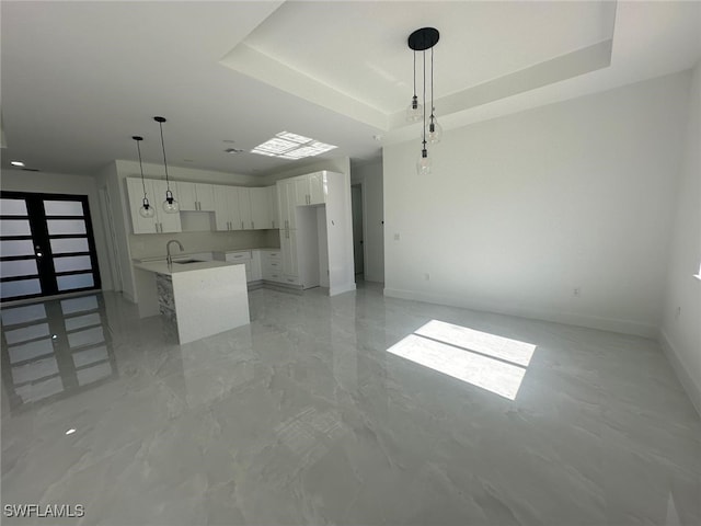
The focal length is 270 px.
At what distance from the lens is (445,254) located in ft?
14.5

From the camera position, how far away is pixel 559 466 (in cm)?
152

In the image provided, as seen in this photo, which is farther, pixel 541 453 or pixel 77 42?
pixel 77 42

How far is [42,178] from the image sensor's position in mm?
5629

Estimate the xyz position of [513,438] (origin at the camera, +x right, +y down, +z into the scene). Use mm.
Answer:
(1027, 1110, 1728)

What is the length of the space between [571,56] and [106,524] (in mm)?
4857

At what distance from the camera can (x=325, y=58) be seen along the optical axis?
2611 mm

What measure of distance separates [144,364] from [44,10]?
2.82m

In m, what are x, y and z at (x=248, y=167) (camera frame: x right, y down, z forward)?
(-2.28, -2.14, 6.10)

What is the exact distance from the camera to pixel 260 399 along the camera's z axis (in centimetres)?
220

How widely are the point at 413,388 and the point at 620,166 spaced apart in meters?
3.30

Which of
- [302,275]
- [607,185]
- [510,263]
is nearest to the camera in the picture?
[607,185]

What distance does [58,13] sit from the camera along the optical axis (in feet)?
5.51

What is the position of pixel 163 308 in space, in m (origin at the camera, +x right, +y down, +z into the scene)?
(-2.50, 0.61, 3.67)

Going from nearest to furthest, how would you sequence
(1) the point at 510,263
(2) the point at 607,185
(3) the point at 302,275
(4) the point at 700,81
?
(4) the point at 700,81 < (2) the point at 607,185 < (1) the point at 510,263 < (3) the point at 302,275

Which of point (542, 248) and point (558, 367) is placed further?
point (542, 248)

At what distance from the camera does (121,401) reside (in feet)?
7.25

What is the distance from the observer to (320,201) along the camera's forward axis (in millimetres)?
5281

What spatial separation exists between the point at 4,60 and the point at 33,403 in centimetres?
267

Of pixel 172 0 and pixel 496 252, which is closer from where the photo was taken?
pixel 172 0

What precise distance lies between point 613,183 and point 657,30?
4.82ft

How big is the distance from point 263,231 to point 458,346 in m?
6.07

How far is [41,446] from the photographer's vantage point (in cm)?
177
